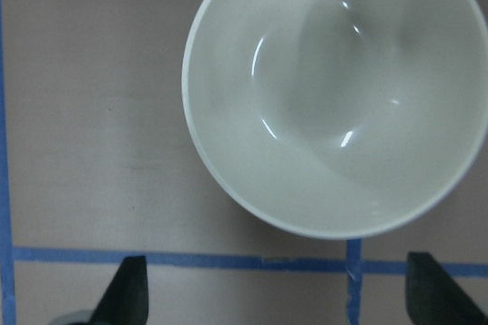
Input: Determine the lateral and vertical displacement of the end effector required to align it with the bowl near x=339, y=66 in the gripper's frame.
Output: Right 5.1 cm, then up 7.4 cm
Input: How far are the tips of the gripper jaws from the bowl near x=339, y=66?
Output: About 14.8 cm
